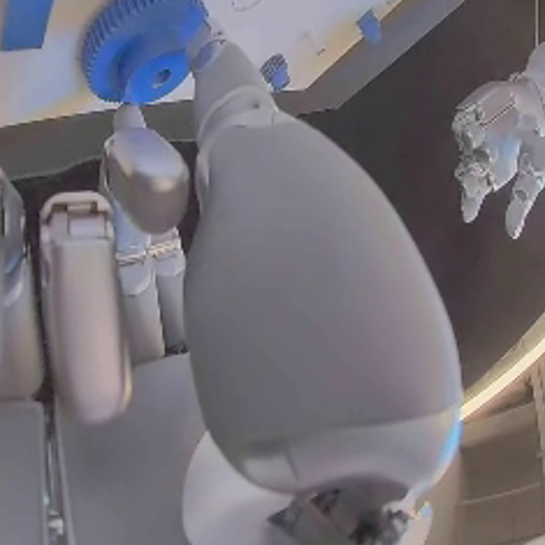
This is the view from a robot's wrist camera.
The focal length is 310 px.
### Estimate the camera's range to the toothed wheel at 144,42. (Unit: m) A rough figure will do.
0.10 m

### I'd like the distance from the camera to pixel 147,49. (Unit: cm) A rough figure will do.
10 cm

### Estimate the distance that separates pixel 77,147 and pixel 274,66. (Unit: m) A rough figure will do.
0.16 m

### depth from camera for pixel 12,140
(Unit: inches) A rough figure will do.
5 in

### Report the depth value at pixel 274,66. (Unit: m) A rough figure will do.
0.22 m

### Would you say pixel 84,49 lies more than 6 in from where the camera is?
no

